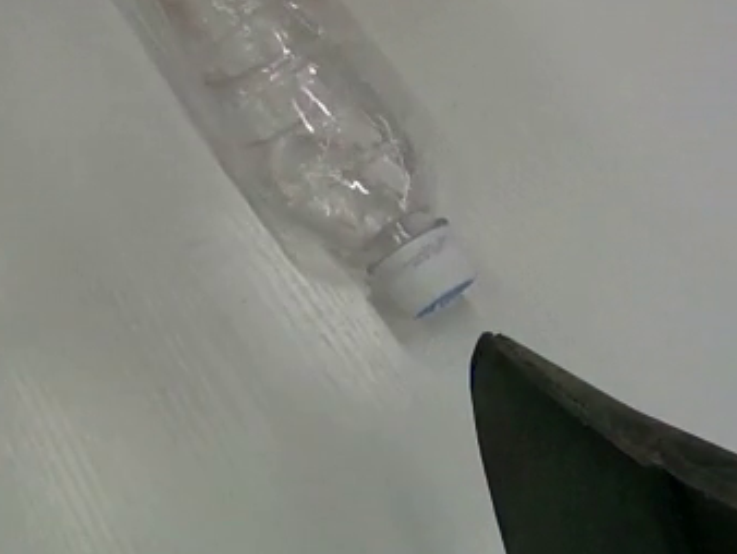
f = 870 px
- To approach the white cap seen at [426, 273] from the side facing the bottle seen at [280, 79], do I come in from the right or left, in the camera view?
- left
- From the camera's viewpoint, on which side of the white cap seen at [426, 273] is the bottle seen at [280, 79] not located: left or right?
- right
- Suppose the bottle seen at [280, 79] and the white cap seen at [426, 273] traded containers that were each made to measure. Which would end up with spare room, the white cap seen at [426, 273] or the bottle seen at [280, 79]?
- the white cap
- If each were laid down on its own shelf, which would need the shorter shelf, the white cap seen at [426, 273] or the bottle seen at [280, 79]?
- the white cap
